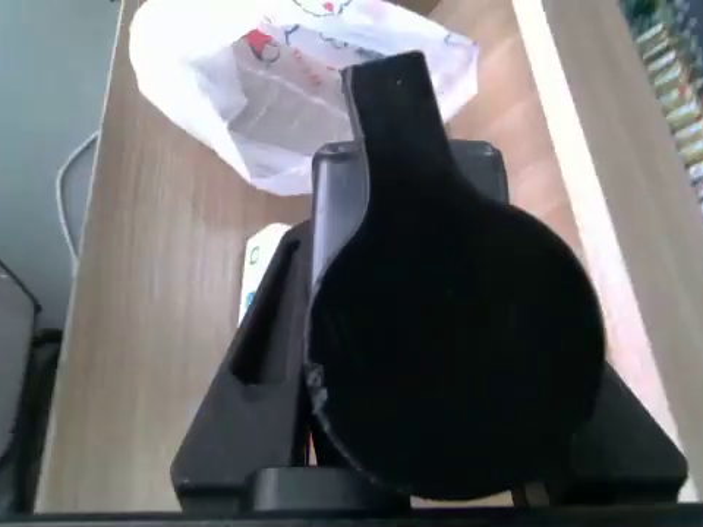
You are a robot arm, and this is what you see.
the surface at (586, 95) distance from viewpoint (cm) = 42.1
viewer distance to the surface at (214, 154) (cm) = 50.0
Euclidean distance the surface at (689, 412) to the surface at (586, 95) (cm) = 27.0
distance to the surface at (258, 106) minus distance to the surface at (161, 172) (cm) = 9.1
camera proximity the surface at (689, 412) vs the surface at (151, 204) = surface at (689, 412)
